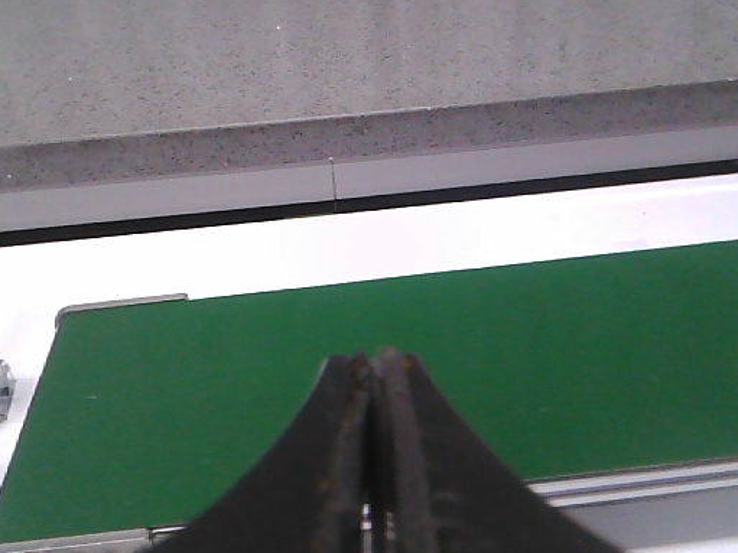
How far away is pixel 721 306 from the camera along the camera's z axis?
401 millimetres

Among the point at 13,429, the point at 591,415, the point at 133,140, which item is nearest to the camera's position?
the point at 591,415

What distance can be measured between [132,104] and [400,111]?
0.22 metres

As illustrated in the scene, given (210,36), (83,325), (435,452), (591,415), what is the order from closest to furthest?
(435,452), (591,415), (83,325), (210,36)

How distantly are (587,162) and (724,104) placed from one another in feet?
0.37

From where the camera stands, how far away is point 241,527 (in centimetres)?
6.5

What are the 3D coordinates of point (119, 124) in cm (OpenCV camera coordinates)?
(-19.5, -11.8, 54.9)

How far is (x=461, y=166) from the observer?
23.38 inches

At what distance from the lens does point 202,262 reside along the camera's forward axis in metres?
0.57

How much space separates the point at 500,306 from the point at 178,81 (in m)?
0.36

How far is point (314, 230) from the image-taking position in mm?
589

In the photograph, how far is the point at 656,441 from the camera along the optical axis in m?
0.34

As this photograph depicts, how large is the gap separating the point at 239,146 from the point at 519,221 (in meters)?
0.23

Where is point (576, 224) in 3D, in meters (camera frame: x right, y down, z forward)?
(0.170, -0.043, 0.577)

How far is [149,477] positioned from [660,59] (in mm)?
498

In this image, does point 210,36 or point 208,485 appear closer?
point 208,485

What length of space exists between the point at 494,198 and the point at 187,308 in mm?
296

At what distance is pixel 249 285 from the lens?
0.54m

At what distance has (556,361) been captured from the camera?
1.246ft

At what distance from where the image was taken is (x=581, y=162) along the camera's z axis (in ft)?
1.98

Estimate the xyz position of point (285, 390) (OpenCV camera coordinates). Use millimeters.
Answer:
(-44, 60, 377)

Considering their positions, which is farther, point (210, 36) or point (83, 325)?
point (210, 36)

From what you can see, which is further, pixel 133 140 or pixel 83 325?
pixel 133 140
